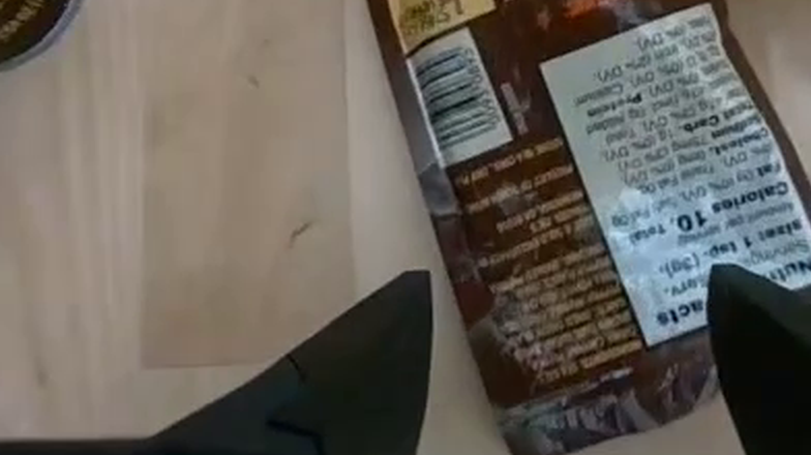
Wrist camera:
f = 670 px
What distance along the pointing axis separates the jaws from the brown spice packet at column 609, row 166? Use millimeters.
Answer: 31 millimeters ahead.
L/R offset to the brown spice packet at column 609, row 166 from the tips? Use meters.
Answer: 0.011 meters to the right to line up with the brown spice packet at column 609, row 166.
